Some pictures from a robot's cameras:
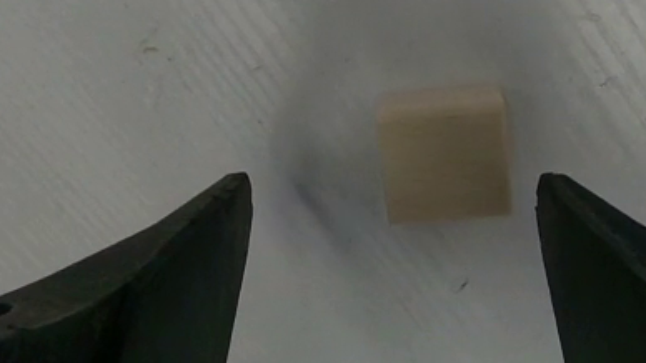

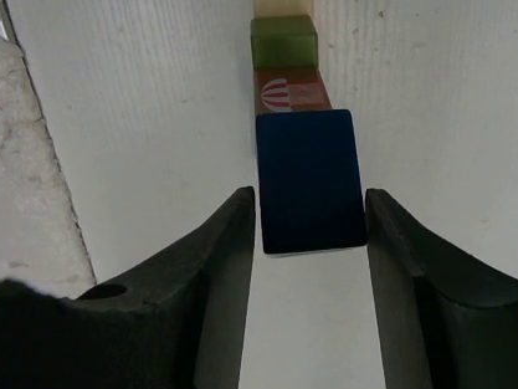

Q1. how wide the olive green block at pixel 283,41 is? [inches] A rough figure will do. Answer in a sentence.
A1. I'd say 1 in.

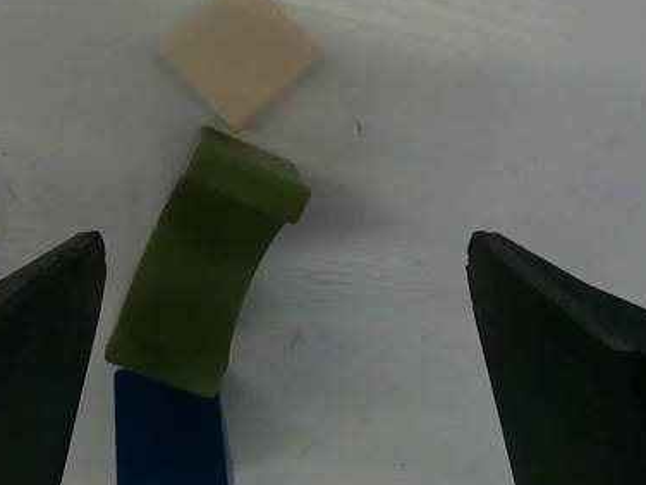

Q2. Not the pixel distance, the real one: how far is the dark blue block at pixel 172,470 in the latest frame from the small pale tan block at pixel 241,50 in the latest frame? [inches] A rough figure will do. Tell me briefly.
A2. Straight line: 4 in.

